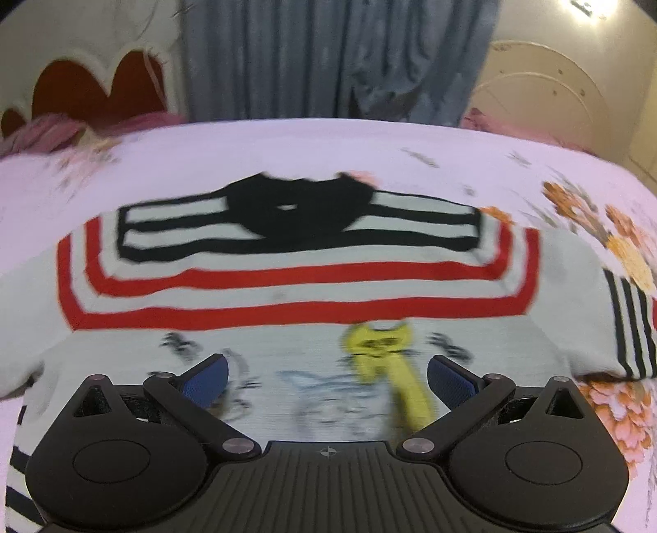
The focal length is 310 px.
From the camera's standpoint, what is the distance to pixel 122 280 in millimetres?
223

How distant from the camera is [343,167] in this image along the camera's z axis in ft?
1.17

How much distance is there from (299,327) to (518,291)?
0.629ft

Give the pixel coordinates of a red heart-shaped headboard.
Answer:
(95, 90)

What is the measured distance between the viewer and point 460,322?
0.22 metres

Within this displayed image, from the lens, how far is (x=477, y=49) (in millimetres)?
1004

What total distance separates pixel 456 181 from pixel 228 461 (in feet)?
1.31

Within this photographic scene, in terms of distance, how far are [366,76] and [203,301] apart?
1407 mm

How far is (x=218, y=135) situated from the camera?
410mm

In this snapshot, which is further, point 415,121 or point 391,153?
point 415,121

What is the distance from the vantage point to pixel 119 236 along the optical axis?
0.826 feet

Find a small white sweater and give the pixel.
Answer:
[288, 340]

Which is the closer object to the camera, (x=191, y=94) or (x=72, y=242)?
(x=72, y=242)

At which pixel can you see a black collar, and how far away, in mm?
[300,209], 292 mm

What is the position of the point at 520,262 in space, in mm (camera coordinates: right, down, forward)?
(185, -22, 260)

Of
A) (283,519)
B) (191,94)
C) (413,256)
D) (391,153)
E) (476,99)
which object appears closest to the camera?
(283,519)

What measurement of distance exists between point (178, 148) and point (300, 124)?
195 millimetres

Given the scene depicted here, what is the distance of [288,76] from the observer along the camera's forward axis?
3.878ft

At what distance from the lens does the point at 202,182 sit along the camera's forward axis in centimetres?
31.8

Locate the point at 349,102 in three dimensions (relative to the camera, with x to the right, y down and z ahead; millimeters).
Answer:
(90, -880, 1301)
